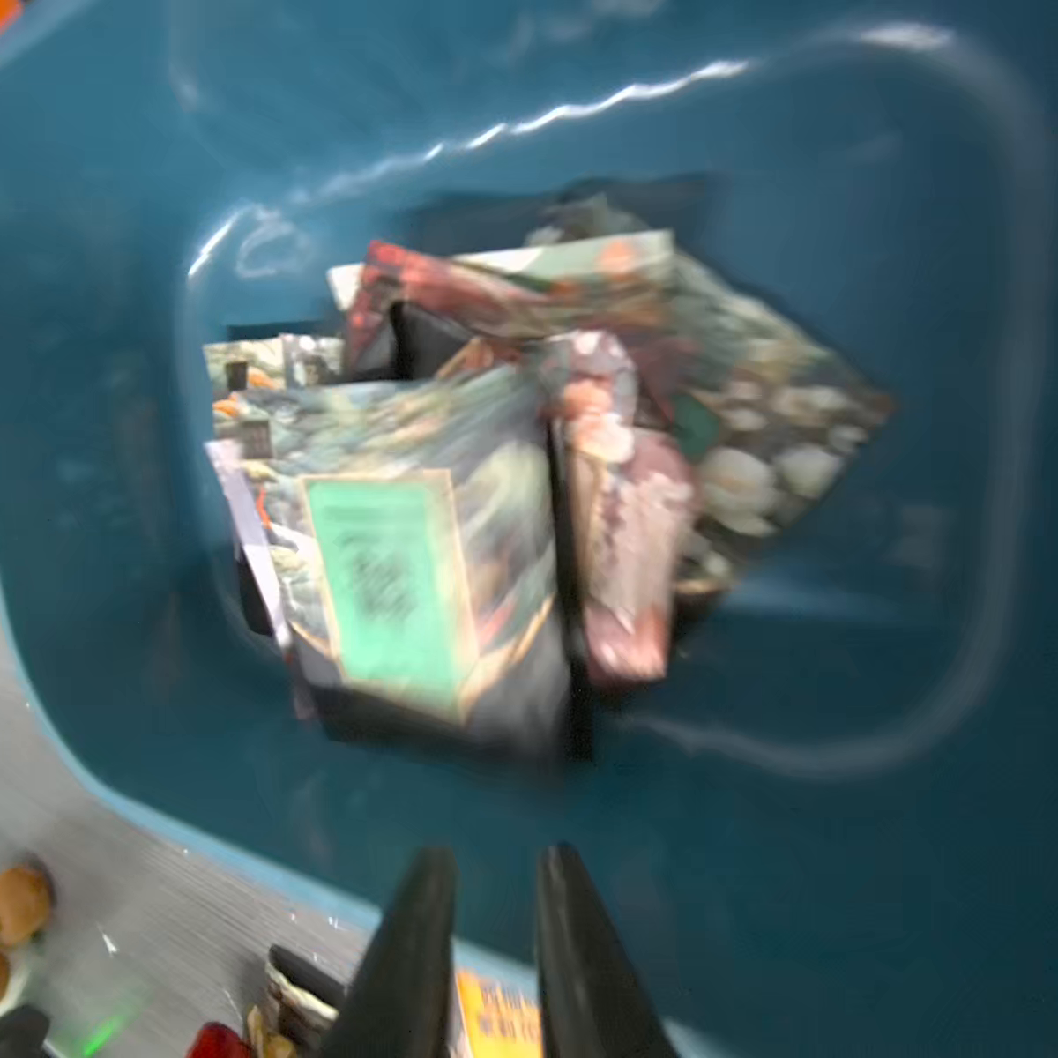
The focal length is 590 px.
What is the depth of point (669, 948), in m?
0.10
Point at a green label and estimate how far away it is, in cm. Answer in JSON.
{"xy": [386, 526], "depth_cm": 11.9}
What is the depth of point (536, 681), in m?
0.13
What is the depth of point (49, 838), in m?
0.34
